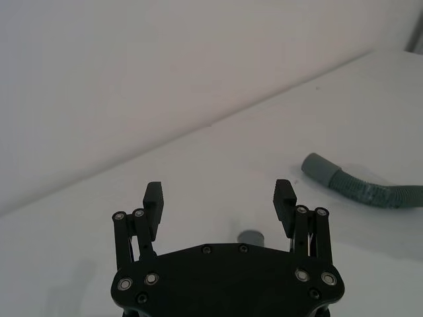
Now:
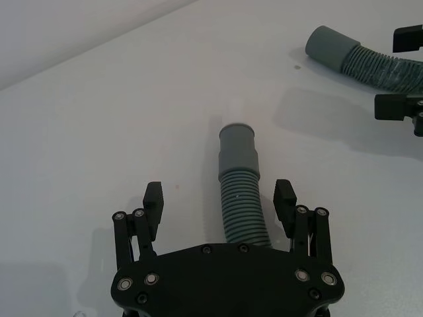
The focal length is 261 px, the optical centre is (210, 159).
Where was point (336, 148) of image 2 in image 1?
hidden
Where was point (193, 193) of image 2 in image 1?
hidden
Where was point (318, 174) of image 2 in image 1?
hidden
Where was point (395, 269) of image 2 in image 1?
out of view
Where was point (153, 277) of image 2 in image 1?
on the gripper
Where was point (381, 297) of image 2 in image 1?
out of view
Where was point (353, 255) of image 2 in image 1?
out of view
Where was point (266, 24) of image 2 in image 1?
[270, 144]
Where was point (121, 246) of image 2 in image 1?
on the gripper
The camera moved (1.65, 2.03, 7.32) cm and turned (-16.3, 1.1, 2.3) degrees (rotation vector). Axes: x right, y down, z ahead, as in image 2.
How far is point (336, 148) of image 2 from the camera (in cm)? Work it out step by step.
Match in image 1: hidden, so can't triangulate
Estimated depth ≈ 20.0 cm
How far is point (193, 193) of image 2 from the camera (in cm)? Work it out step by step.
Match in image 1: hidden, so can't triangulate
Estimated depth ≈ 18.7 cm
